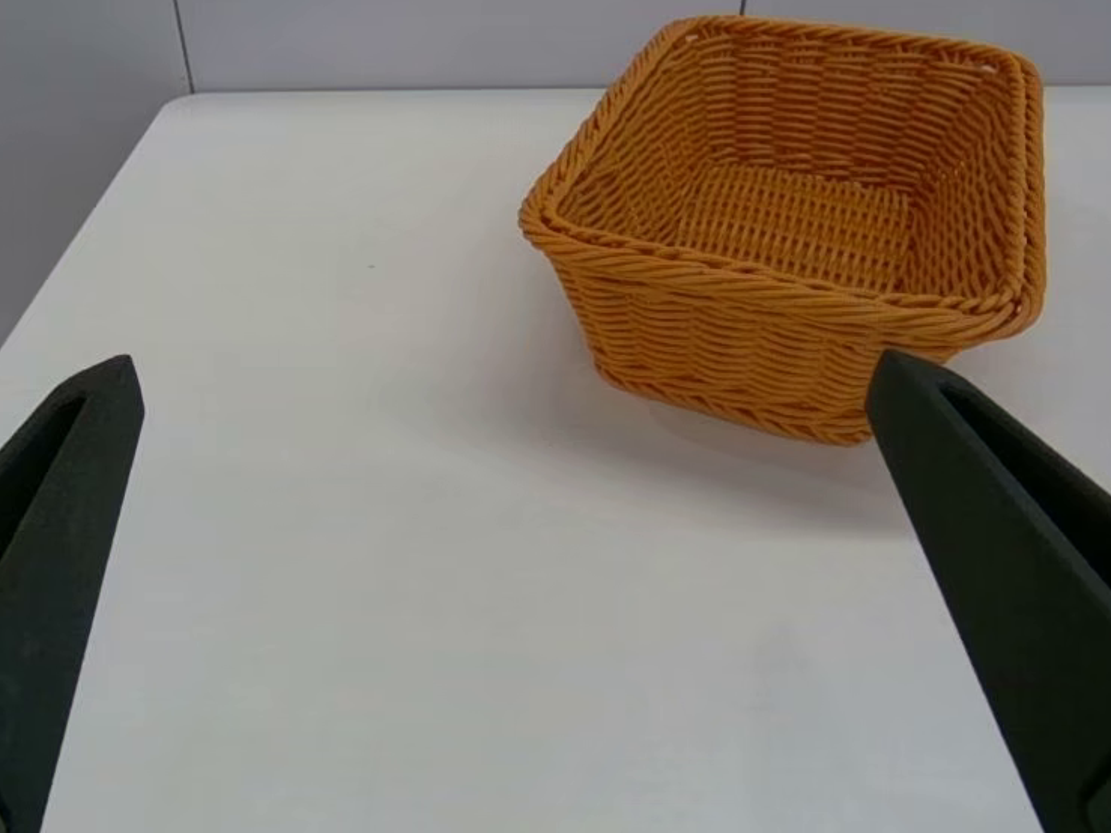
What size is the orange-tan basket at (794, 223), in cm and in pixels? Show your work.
True size ≈ 19.8 cm
Edges: (527, 197), (1044, 260)
Size in the image = sqrt((1044 - 527)^2 + (260 - 197)^2) = 521 px
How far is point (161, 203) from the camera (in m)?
0.582
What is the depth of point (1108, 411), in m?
0.421
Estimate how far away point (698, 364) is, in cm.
40.3
